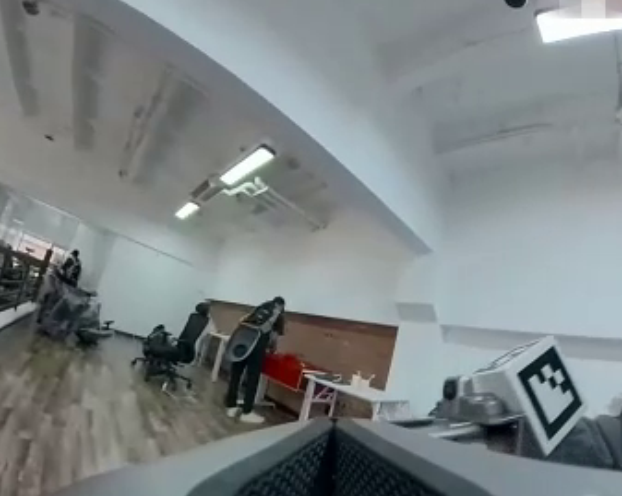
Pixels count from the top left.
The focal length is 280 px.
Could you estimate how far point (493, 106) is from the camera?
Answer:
2.079 meters.
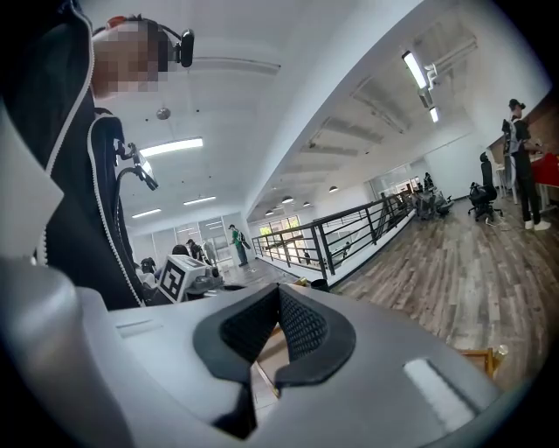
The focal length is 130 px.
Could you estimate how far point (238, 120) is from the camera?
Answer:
2.495 meters.
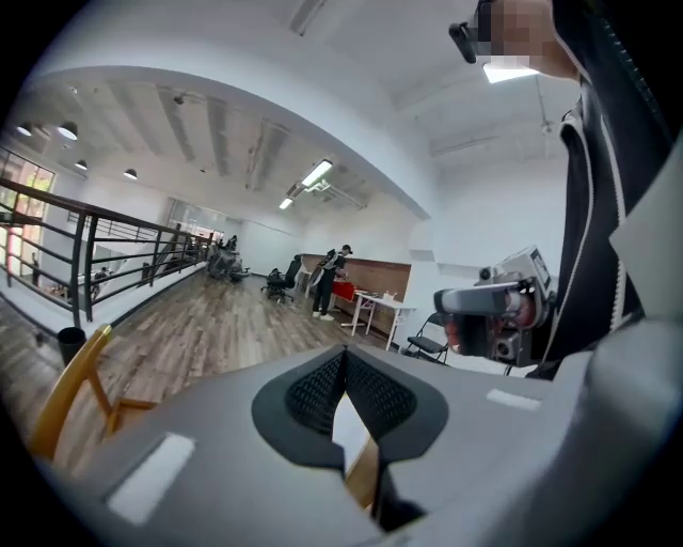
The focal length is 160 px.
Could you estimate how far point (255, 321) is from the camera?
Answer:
2.133 meters.
